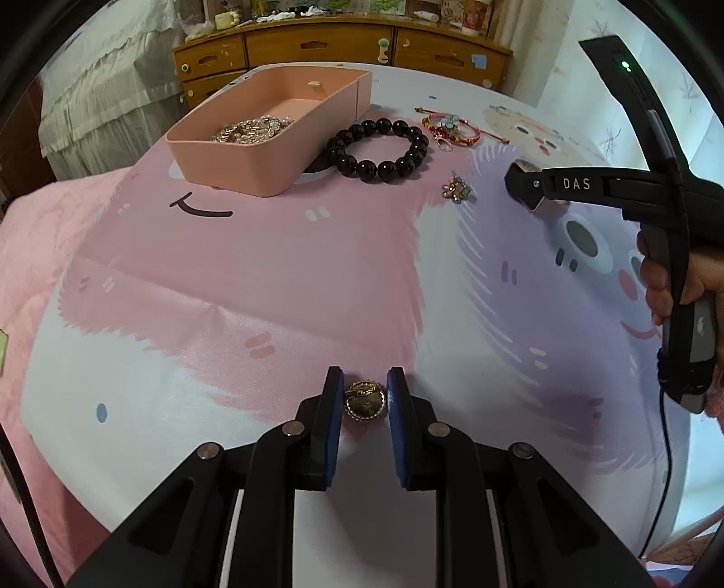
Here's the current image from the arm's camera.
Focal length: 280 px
depth from camera for the cartoon-printed sheet at (271, 281)
I need it in centimeters. Number only. 15.2
Looking at this photo, is the round gold brooch at (365, 400) farther from the camera than pixel (307, 97)? Return a boolean. False
camera to pixel (245, 251) longer than camera to pixel (347, 372)? Return a boolean. True
I'd like the distance from the camera to pixel (155, 343). I need it in centimeters. Number only. 13.2
What's the distance to pixel (176, 342) from the camera position in centimeters? Number only. 13.4
How far is pixel (171, 126) from me, looking through this camera in centimeters? Number only. 82.1
